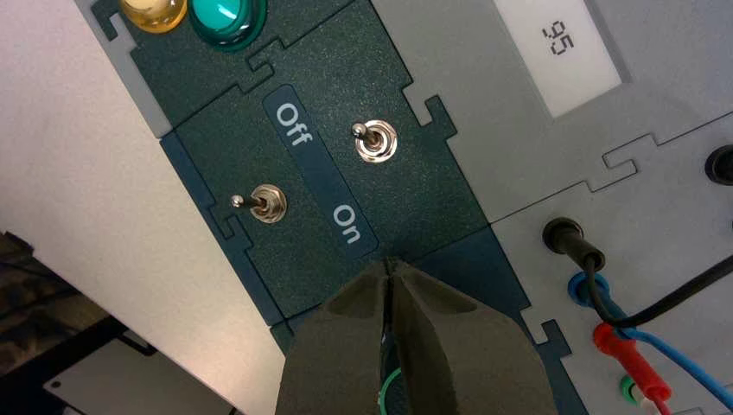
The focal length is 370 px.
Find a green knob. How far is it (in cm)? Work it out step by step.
Location: (227, 21)
Opposite edges: (193, 25), (263, 25)
Size in pixels = 263 - 193 = 70 px
Real size ~ 2.8 cm
Depth = focal length * real size / size in pixels = 370 * 2.8 / 70 = 14.8 cm
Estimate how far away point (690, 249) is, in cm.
13.1
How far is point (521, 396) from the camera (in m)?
0.070
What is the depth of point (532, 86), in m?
0.131
